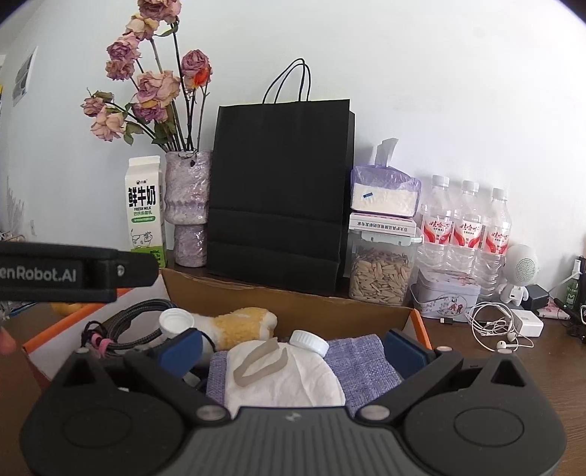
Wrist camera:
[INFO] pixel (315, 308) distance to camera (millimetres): 304
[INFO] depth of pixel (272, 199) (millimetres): 475
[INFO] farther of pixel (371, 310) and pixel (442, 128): pixel (442, 128)
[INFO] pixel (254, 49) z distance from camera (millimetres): 531
